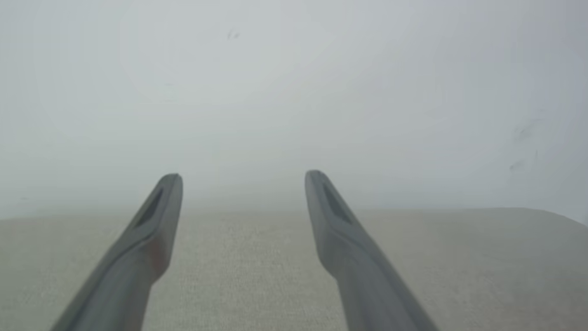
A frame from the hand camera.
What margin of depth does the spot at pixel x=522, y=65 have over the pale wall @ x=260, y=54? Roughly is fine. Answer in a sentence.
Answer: Subtracting the depth of the pale wall @ x=260, y=54 from that of the spot at pixel x=522, y=65 gives 7 inches.
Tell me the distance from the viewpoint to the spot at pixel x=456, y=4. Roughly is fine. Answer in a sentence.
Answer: The distance from the camera to the spot at pixel x=456, y=4 is 24 inches.
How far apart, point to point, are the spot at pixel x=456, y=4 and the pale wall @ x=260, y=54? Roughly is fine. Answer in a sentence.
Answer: From the spot at pixel x=456, y=4 to the pale wall @ x=260, y=54 it is 15 inches.
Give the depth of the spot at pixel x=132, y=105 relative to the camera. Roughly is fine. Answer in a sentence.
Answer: The z-distance from the camera to the spot at pixel x=132, y=105 is 21 inches.
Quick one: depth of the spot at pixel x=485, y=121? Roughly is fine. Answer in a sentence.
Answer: From the viewpoint of this photo, the spot at pixel x=485, y=121 is 30 inches away.
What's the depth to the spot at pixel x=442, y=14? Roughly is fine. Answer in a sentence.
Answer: The distance from the camera to the spot at pixel x=442, y=14 is 24 inches.
